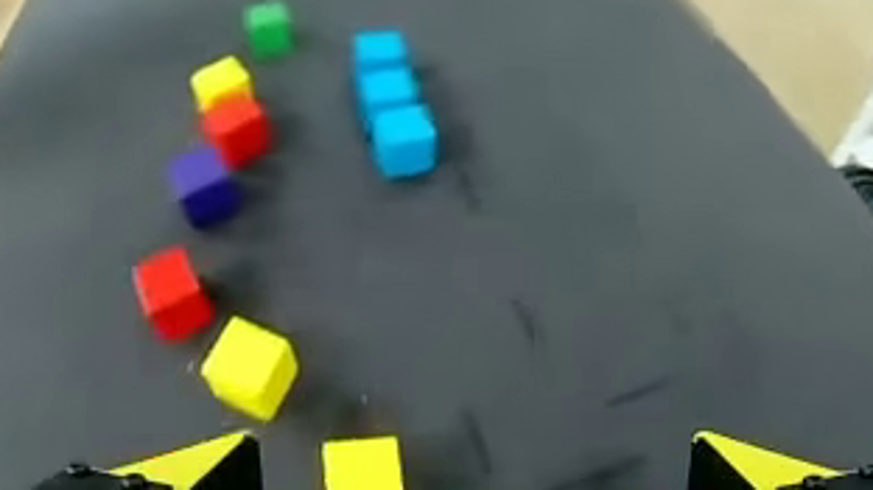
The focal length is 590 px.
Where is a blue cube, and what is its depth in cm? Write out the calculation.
Position in the image: (401, 130)
Edges: (404, 107), (404, 177)
Size in the image = 177 − 107 = 70 px
Real size ≈ 4.2 cm
Distance = focal length × real size / size in the image = 590 × 4.2 / 70 = 35.4 cm
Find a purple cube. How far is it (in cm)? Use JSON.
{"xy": [202, 183], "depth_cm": 29.3}
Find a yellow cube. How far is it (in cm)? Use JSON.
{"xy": [362, 471], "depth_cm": 21.6}
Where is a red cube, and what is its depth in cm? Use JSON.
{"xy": [172, 295], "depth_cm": 24.9}
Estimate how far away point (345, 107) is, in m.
0.386
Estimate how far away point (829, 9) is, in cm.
237.5
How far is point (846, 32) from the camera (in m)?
2.252
